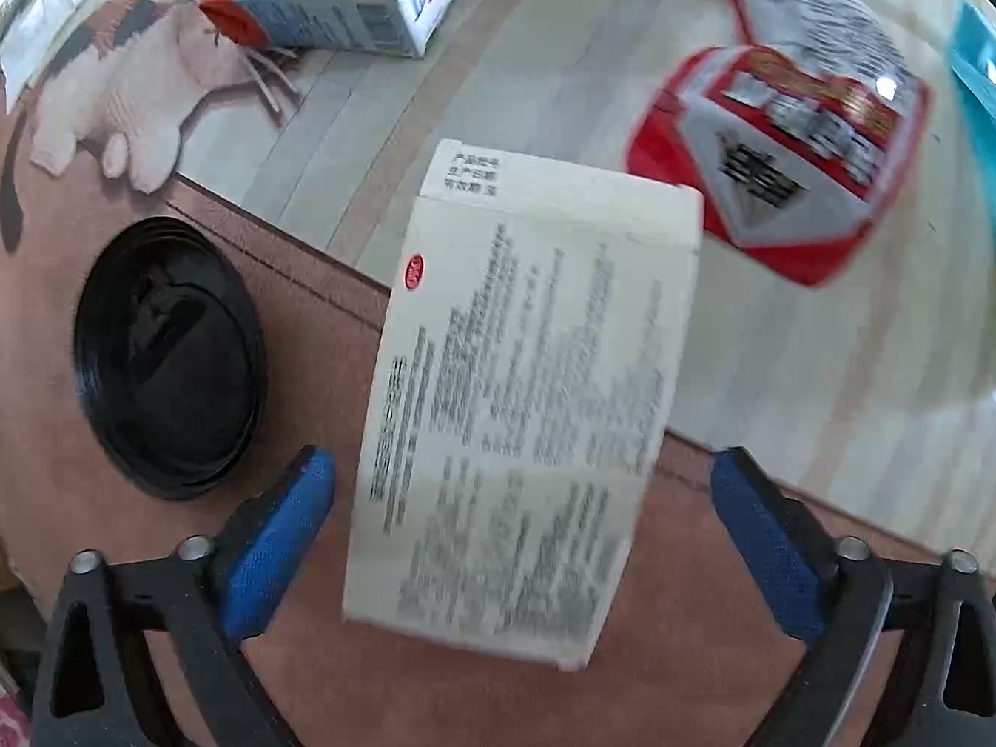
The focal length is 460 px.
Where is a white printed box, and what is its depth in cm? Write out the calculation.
Pixel: (526, 403)
Opposite edges: (374, 374), (662, 438)
Size in pixels = √((662 - 374)² + (438 - 374)²) = 295 px
Physical size ≈ 7.1 cm
Depth = focal length × physical size / size in pixels = 460 × 7.1 / 295 = 11.1 cm
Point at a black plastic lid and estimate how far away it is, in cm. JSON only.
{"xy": [171, 358], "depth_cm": 12.4}
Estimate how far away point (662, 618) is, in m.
0.120
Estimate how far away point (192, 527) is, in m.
0.124
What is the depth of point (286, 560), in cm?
7.2
